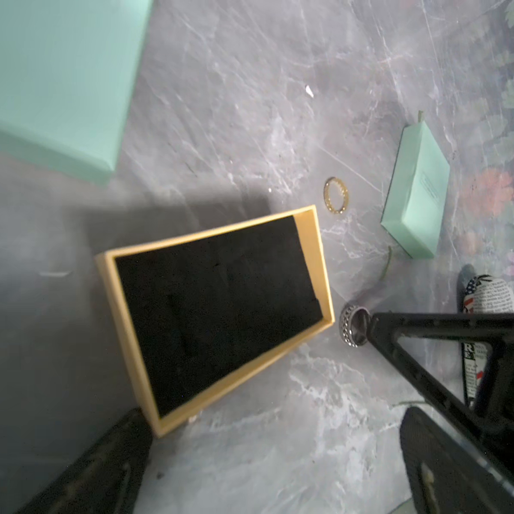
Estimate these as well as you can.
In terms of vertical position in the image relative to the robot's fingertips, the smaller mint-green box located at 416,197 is further up.
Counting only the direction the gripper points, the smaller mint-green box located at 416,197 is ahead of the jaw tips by 131 mm.
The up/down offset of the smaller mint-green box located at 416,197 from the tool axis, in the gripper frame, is 34 mm up.
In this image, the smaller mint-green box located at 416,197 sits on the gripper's right.
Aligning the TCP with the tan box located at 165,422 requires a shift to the left.
